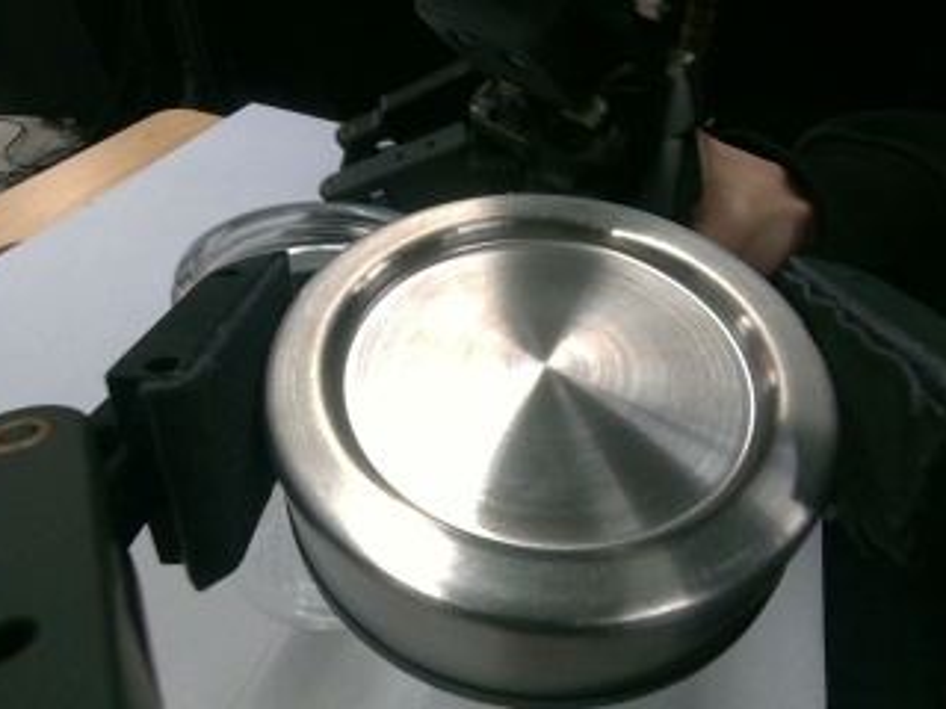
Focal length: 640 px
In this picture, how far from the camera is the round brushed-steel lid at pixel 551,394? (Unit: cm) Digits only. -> 8.6
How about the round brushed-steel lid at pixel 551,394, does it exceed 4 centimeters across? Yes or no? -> yes
